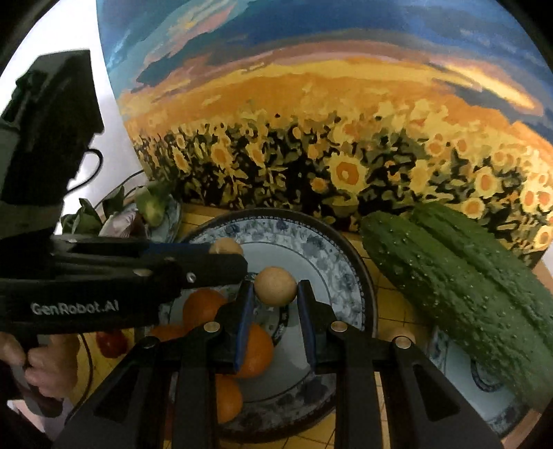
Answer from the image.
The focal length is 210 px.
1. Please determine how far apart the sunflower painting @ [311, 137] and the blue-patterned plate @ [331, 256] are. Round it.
8 cm.
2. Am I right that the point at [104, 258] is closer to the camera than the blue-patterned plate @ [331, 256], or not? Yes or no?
Yes.
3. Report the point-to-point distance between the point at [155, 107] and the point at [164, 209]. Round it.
12 cm.
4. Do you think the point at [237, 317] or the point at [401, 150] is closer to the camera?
The point at [237, 317].
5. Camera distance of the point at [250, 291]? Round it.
11 cm.
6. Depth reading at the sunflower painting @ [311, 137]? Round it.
13 cm.
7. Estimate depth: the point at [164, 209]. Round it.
23 cm.
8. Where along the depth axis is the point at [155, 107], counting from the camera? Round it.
16 cm.
